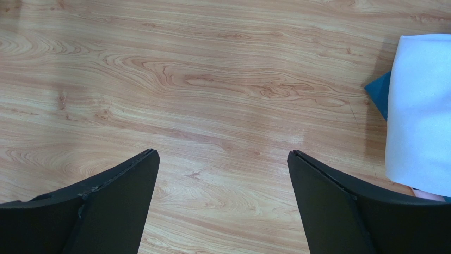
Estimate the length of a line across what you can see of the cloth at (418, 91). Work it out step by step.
Real size ≈ 19.6 cm
Edges: (418, 35), (418, 188)
Size in pixels = 188 - 35 = 153 px
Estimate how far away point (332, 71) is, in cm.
35.0
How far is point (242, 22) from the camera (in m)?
0.37
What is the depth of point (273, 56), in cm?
36.2
